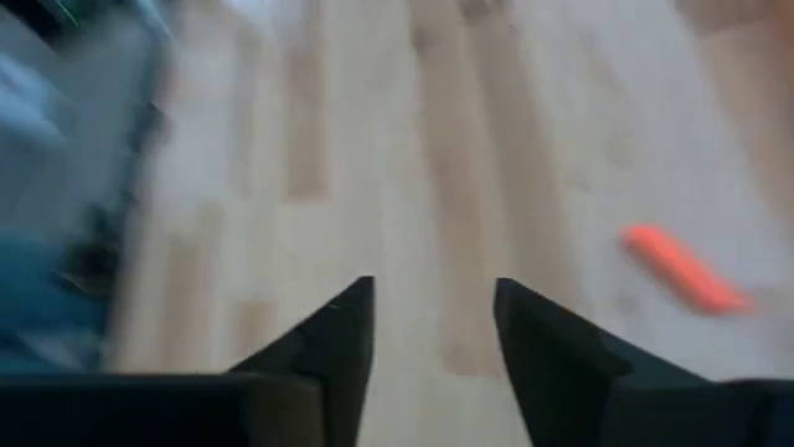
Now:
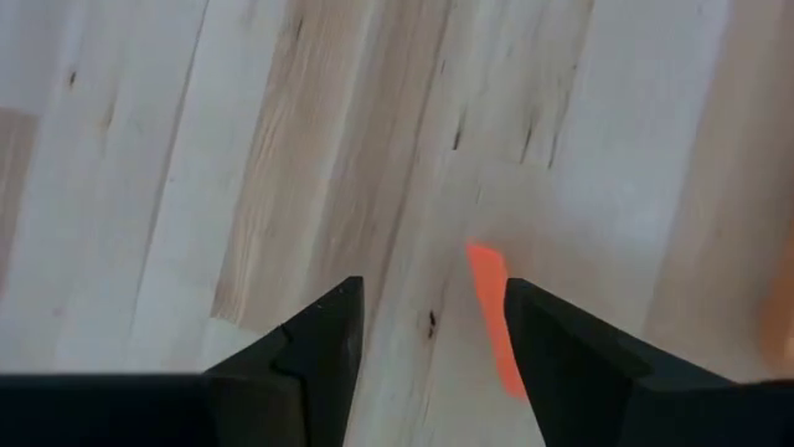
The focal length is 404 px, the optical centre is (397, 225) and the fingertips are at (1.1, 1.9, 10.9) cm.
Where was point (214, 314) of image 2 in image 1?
[447, 369]
